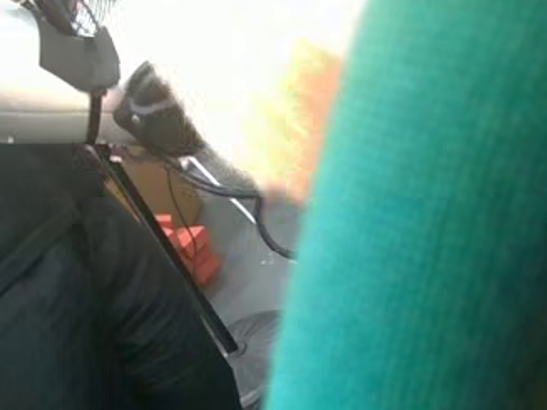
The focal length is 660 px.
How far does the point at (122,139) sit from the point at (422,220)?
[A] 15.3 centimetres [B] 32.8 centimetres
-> [B]
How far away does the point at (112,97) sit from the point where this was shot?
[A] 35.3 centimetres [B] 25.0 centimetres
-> [A]
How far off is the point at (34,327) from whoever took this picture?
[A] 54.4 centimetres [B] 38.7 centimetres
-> [A]
